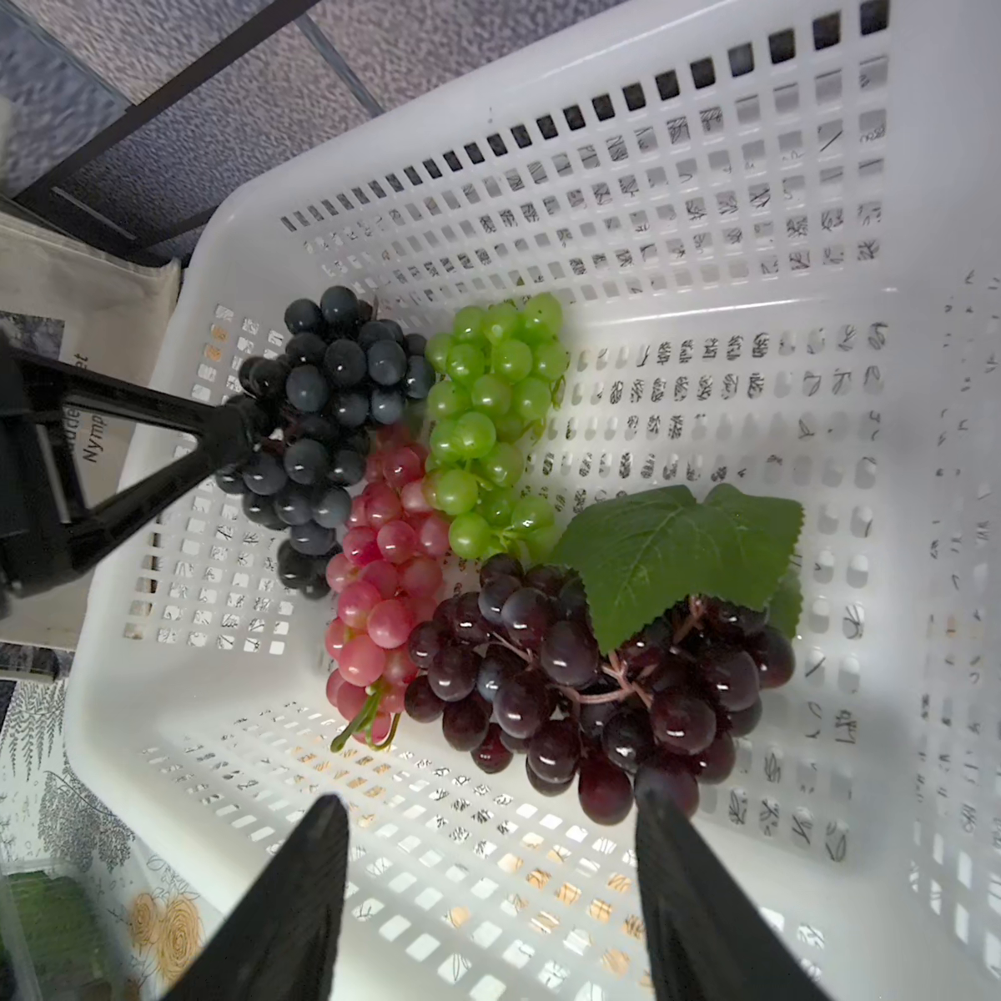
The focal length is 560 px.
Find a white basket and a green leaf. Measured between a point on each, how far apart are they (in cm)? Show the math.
White basket: at (846, 244), depth ≈ 20.2 cm
Green leaf: at (651, 547), depth ≈ 16.6 cm
Difference in the image plane ≈ 12.8 cm
Depth difference = 20.2 - 16.6 = 3.6 cm
Distance = sqrt(difference in the image plane^2 + depth difference^2) = sqrt(12.8^2 + 3.6^2) = 13.3 cm
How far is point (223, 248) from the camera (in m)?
0.289
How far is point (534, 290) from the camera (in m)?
0.269
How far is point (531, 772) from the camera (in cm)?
19.8
